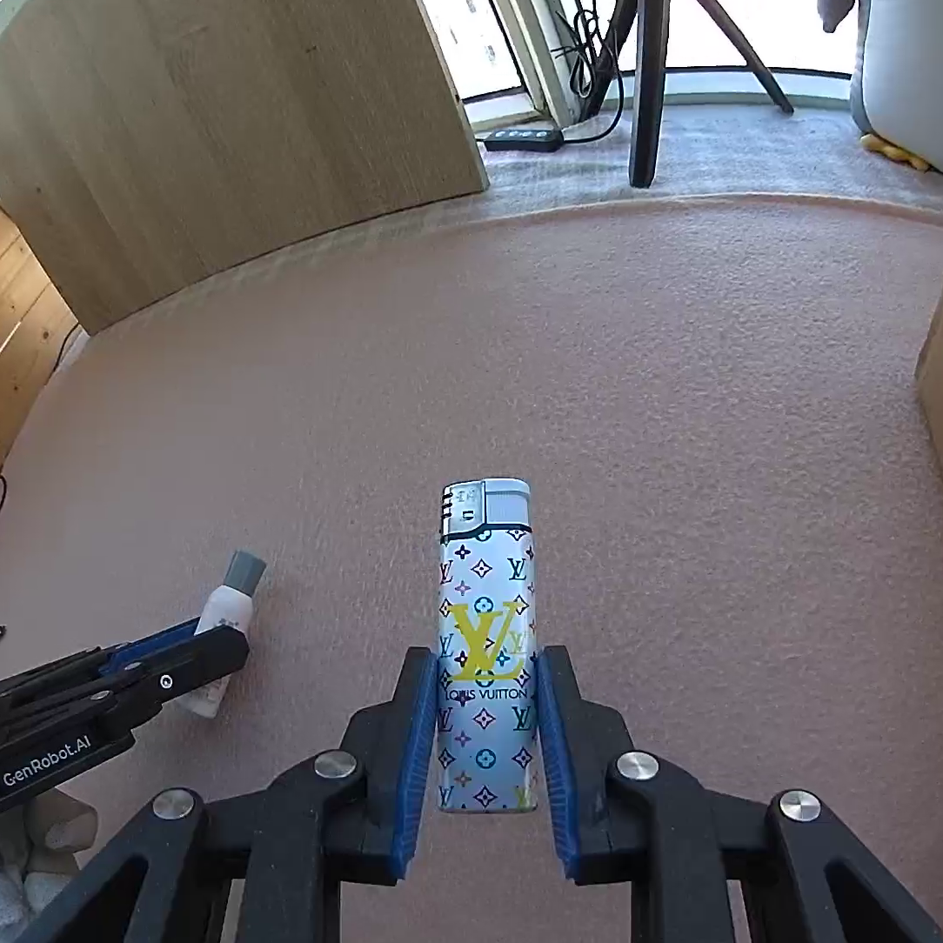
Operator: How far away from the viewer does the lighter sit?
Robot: about 13.2 centimeters
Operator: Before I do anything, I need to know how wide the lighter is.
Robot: about 2.2 centimeters
